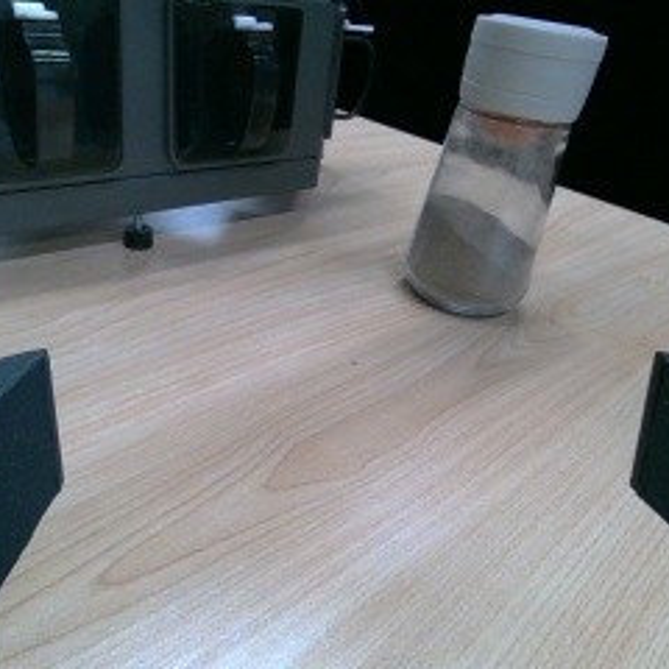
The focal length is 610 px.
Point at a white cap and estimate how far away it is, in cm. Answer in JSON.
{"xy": [531, 68], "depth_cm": 26.2}
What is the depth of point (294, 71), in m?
0.350
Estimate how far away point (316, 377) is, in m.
0.259
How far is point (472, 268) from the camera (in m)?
0.309
